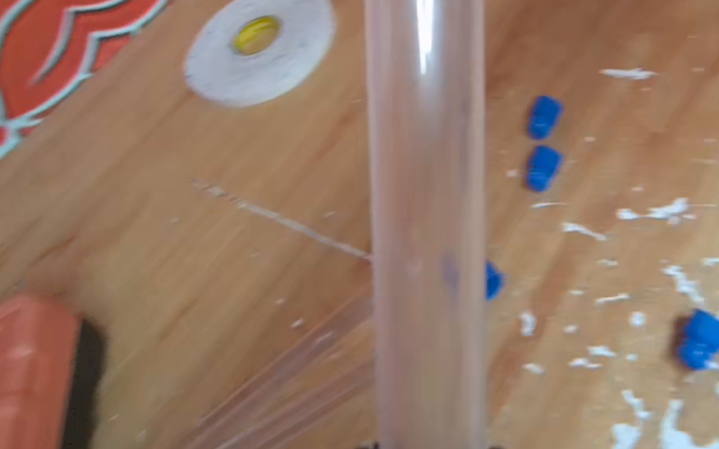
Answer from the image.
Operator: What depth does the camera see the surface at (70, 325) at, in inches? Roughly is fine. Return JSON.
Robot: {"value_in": 13}
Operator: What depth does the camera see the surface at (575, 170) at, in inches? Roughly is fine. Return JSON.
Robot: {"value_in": 11}
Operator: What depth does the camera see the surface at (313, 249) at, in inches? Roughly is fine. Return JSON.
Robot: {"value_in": 13}
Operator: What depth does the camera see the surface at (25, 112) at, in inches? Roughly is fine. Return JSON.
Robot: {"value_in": 21}
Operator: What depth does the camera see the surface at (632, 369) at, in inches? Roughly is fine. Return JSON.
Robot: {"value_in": 9}
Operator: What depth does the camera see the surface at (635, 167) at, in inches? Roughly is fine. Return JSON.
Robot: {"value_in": 11}
